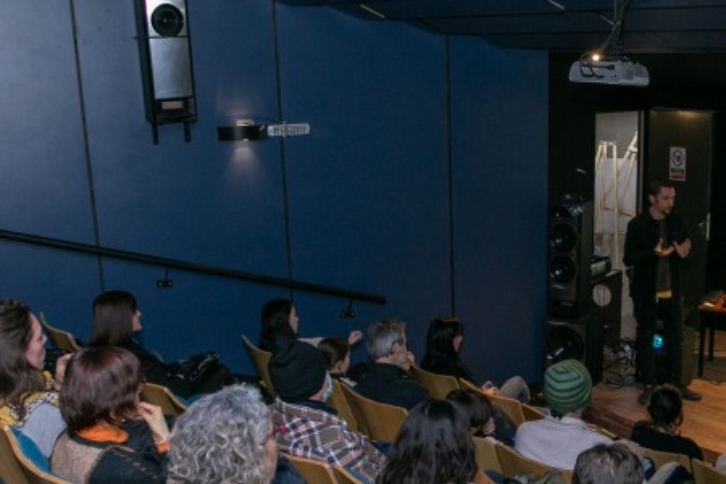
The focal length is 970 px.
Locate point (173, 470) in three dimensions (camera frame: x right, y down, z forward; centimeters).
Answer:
(-48, 58, 247)

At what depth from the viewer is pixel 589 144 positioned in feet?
30.8

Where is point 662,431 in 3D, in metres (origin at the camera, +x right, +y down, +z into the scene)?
(1.67, 1.05, 5.18)

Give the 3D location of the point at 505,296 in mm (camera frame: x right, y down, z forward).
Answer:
(1370, 518, 9170)

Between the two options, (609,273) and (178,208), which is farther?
(609,273)

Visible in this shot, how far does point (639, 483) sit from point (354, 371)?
10.6ft

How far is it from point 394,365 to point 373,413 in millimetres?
466

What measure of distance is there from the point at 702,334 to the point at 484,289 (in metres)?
2.59

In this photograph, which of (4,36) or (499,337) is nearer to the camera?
(4,36)

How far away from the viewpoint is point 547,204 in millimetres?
9503

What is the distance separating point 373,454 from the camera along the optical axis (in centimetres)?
402

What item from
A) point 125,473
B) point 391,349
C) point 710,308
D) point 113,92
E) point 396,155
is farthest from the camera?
point 710,308

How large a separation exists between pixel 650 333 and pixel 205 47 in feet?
16.3

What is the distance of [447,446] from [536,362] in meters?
6.59

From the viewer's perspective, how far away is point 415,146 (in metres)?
8.28

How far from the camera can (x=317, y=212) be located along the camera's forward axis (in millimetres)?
7591

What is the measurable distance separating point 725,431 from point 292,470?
5858 millimetres

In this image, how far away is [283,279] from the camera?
7.29 m

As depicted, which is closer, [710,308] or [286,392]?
[286,392]

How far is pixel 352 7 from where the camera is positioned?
7.34 metres

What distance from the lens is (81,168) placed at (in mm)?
6215

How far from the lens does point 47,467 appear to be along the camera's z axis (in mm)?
3330

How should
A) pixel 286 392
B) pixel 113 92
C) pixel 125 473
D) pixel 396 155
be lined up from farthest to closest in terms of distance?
1. pixel 396 155
2. pixel 113 92
3. pixel 286 392
4. pixel 125 473
